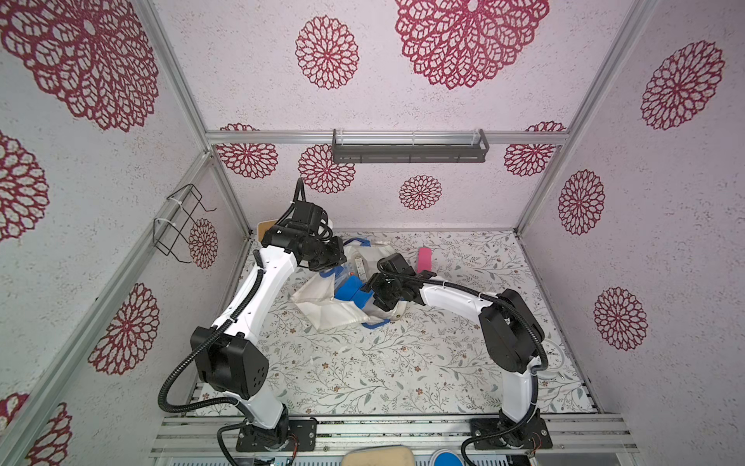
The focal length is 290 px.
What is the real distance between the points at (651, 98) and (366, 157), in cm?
72.7
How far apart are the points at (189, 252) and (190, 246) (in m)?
0.02
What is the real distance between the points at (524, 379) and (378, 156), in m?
0.71
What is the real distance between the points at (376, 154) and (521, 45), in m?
0.47
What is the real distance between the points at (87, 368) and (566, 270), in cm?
132.3
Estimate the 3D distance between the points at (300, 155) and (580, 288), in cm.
103.9
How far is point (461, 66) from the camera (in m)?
0.81
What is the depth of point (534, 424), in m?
0.66
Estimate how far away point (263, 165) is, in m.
1.04
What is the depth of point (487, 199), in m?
1.17
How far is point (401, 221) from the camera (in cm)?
126.8
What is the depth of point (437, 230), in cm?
126.1
